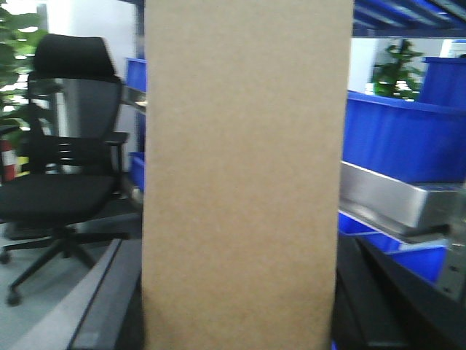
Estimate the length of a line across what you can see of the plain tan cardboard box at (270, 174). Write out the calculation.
Real span ≈ 4.7 cm
Opposite edges: (146, 173), (338, 176)
Apparent span = √((338 - 146)² + (176 - 173)²) = 192 px
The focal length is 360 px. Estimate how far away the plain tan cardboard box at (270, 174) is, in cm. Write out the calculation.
Depth = focal length · real span / apparent span = 360 · 4.7 / 192 = 8.8 cm
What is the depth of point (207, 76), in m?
0.09
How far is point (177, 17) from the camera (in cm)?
8.4
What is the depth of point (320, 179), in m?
0.09
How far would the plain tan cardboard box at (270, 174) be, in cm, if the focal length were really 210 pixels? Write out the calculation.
Depth = focal length · real span / apparent span = 210 · 4.7 / 192 = 5.1 cm
